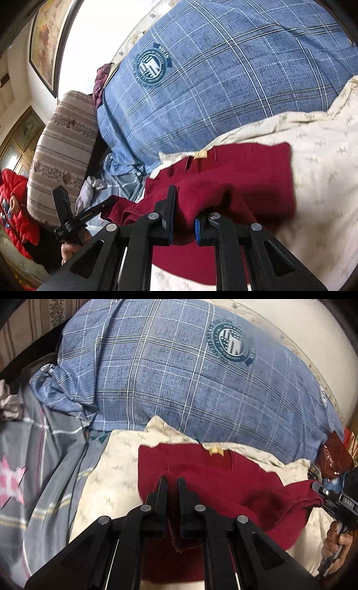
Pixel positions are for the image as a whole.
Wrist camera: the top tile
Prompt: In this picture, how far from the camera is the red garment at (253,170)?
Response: Around 0.219 m.

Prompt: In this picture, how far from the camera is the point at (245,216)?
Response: Around 0.104 m.

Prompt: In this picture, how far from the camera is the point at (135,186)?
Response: Around 0.590 m.

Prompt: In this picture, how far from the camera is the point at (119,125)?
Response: Around 0.588 m.

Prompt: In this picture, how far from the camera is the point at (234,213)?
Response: Around 0.103 m.

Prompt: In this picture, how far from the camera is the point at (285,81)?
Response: Around 0.200 m.

